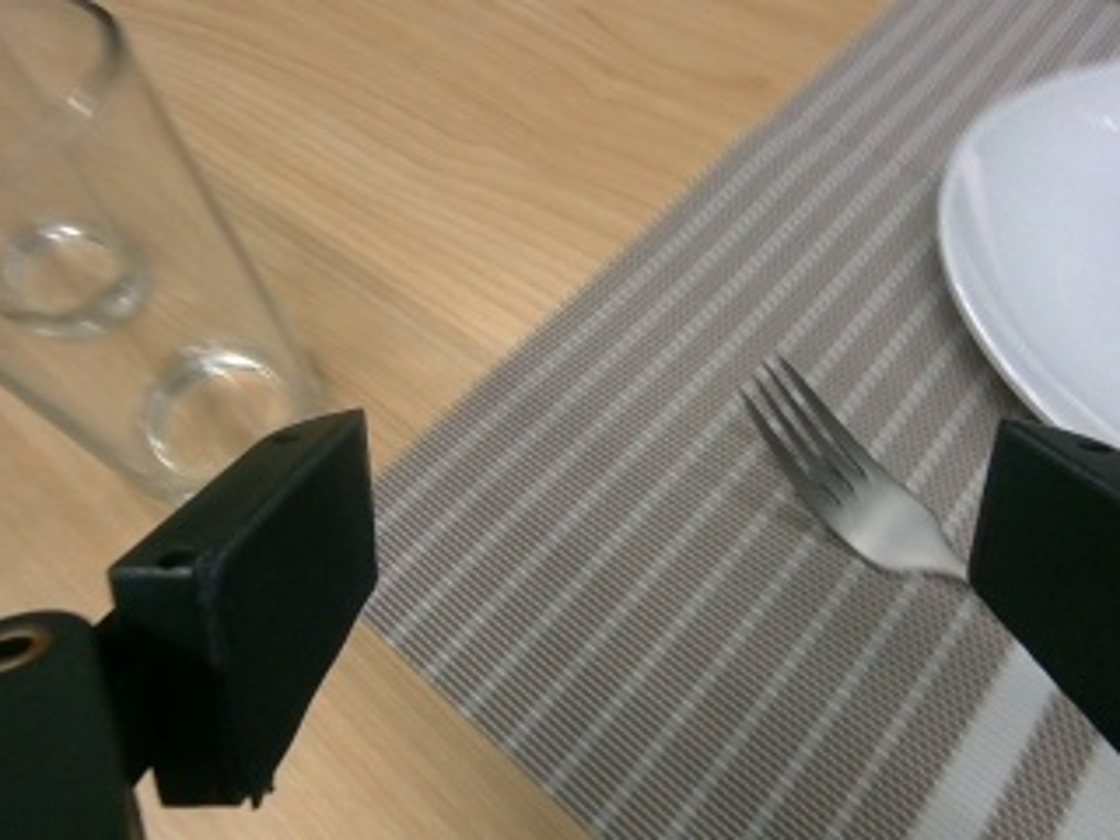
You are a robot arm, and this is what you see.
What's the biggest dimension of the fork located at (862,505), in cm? 6.6 cm end to end.
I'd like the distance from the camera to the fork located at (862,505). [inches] It's roughly 7.6 in from the lens.
